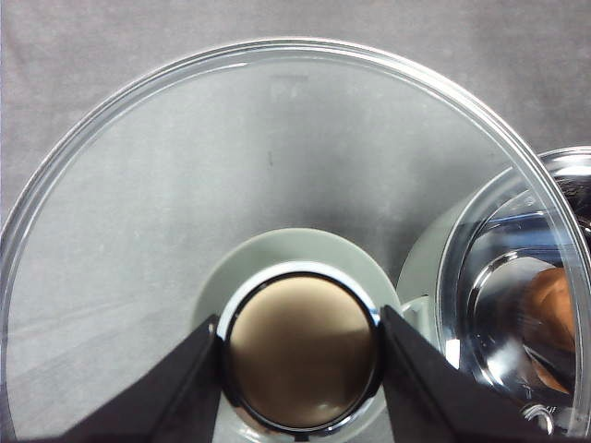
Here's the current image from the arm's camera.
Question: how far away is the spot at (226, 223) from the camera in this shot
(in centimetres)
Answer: 43.0

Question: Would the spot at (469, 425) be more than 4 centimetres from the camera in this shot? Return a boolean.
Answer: true

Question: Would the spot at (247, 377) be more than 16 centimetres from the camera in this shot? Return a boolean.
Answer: false

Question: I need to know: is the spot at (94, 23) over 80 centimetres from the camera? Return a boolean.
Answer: false

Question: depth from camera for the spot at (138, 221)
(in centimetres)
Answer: 43.1

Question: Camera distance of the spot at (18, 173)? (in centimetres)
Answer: 44.8

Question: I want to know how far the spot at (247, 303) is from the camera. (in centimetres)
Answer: 10.9

